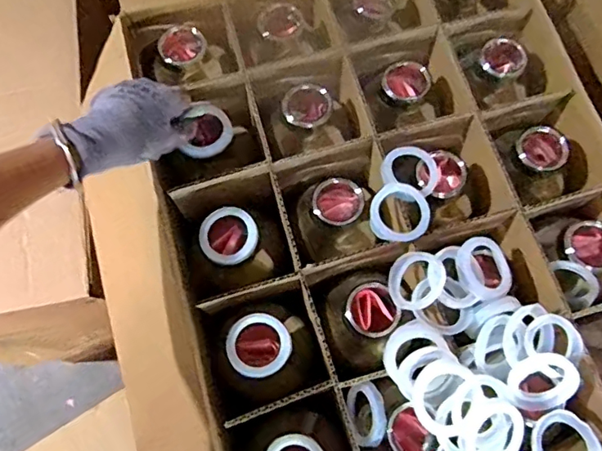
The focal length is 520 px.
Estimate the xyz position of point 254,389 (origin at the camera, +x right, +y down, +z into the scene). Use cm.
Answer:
(-4.7, 16.7, 53.0)

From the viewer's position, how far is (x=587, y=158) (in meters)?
0.58

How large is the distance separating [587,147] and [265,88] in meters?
0.36

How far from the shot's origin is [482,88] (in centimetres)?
59.2

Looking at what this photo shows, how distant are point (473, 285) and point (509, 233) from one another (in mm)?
99

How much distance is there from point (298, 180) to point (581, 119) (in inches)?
12.68

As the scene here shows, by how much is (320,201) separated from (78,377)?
3.744 feet

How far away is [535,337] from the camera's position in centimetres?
47.2

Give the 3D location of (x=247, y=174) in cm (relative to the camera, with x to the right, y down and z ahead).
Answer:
(-5.5, -5.3, 53.7)

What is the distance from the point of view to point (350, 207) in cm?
55.5

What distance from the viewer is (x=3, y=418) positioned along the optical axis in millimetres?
1373

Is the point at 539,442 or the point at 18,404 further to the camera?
the point at 18,404

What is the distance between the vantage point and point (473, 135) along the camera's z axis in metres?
0.57

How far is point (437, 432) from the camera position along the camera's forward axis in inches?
17.22

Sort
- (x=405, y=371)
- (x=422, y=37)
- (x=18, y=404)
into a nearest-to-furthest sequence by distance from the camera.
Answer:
(x=405, y=371) → (x=422, y=37) → (x=18, y=404)

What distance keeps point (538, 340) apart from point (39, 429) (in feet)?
4.38

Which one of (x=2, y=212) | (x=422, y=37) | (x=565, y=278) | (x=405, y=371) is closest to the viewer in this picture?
(x=2, y=212)

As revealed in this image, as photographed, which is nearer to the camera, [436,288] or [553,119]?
[436,288]

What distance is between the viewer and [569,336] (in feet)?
1.54

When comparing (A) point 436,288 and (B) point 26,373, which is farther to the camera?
(B) point 26,373

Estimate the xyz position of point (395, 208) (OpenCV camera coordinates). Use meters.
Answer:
(0.095, -0.017, 0.522)

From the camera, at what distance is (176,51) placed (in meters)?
0.61

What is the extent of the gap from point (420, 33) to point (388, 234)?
0.25 m
